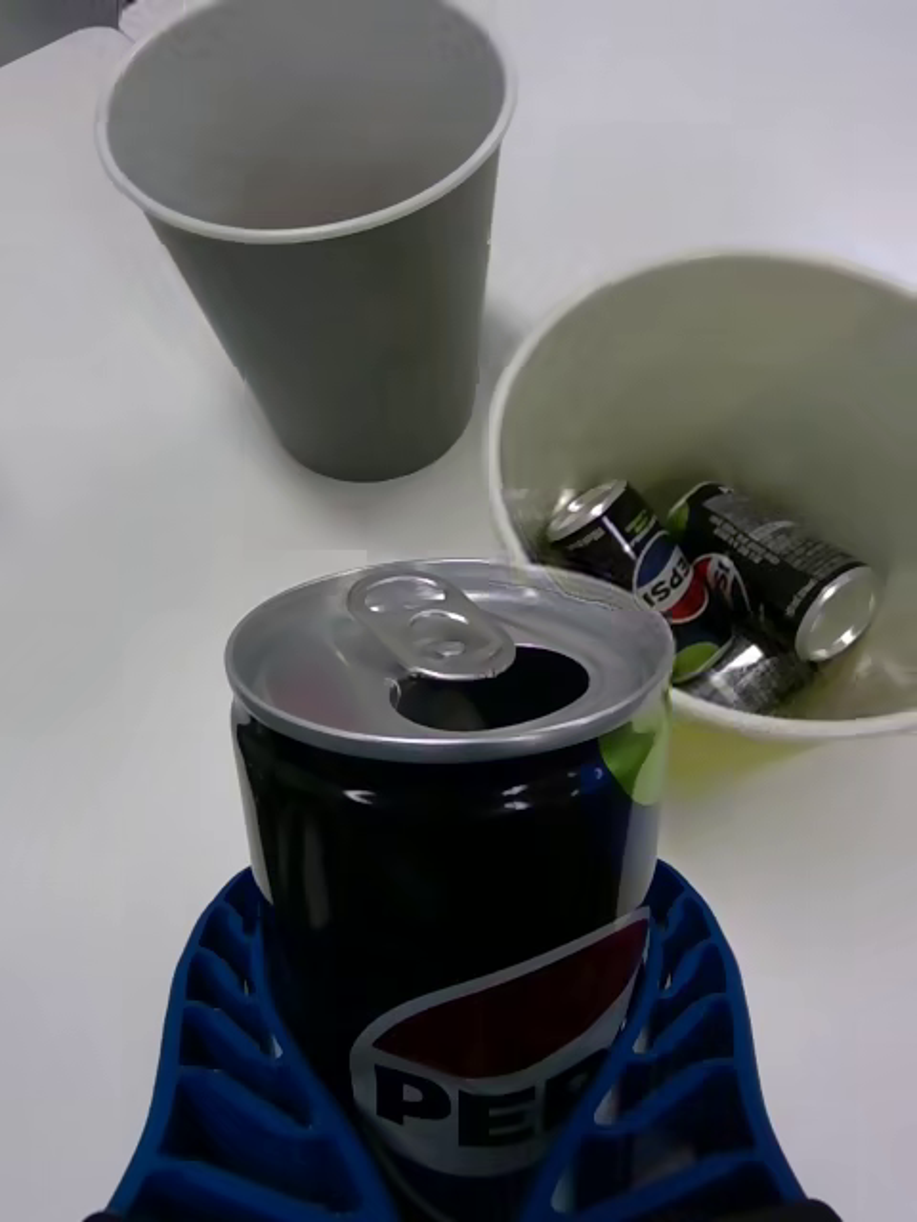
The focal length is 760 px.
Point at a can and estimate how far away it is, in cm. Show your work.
Position in the image: (616, 531)
Edges: (574, 499), (719, 654)
Size in pixels = √((719 - 574)² + (654 - 499)²) = 212 px
Physical size ≈ 10.8 cm
Distance from the camera = focal length · physical size / size in pixels = 760 · 10.8 / 212 = 38.7 cm
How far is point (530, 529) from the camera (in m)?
0.377
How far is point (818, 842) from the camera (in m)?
0.424
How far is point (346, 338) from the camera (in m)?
0.392
